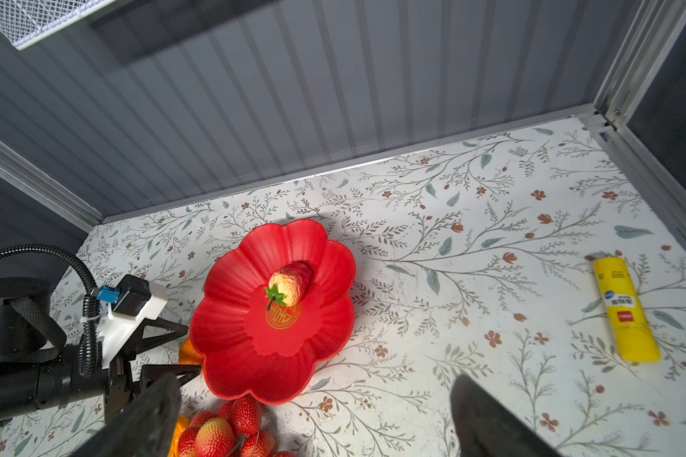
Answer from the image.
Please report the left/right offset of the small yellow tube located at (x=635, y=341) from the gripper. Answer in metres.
right: 0.301 m
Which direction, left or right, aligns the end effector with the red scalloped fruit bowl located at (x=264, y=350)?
left
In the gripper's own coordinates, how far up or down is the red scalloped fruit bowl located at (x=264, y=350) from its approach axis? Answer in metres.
down: 0.227 m
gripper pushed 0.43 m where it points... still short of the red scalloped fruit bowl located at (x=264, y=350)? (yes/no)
no
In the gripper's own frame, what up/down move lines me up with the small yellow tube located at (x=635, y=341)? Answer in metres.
down: 0.110 m
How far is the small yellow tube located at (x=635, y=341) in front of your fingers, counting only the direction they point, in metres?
0.120 m
